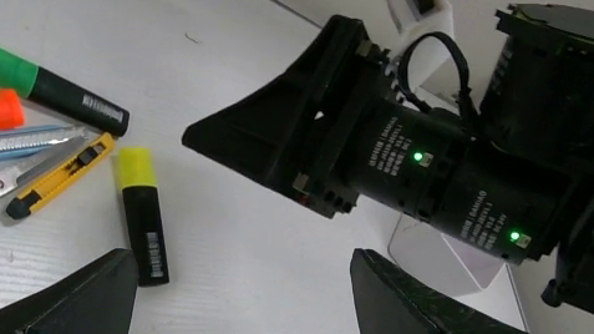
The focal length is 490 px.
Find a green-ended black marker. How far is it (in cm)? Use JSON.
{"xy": [6, 70], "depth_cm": 32.2}
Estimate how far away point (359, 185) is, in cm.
27.4
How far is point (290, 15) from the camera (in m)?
0.62
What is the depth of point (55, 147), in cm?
33.6
